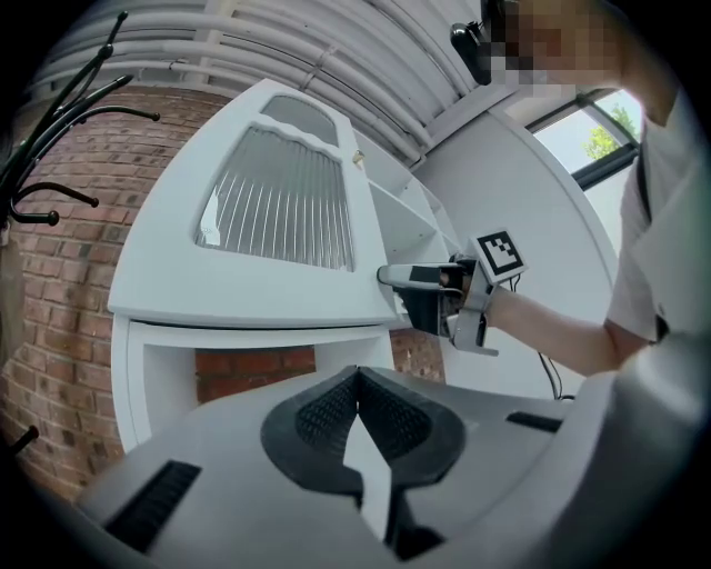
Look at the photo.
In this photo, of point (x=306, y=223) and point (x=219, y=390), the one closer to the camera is point (x=306, y=223).
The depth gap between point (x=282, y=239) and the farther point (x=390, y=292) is 6.8 centimetres.
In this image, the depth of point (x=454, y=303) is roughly 21.1 centimetres.
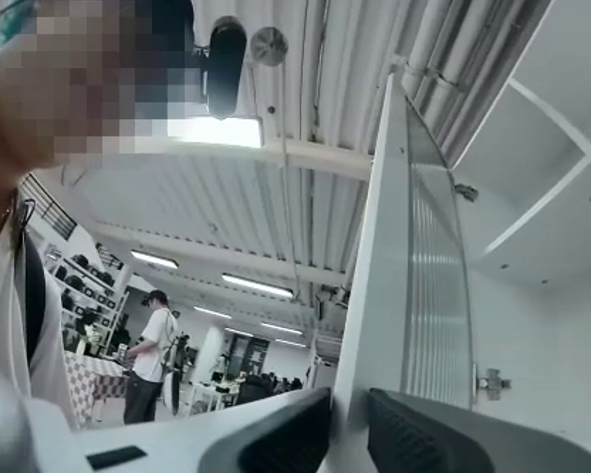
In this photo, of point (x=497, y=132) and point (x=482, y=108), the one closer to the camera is point (x=497, y=132).
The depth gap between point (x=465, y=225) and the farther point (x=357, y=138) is 121.0 centimetres.
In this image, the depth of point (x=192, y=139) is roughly 152.3 centimetres.
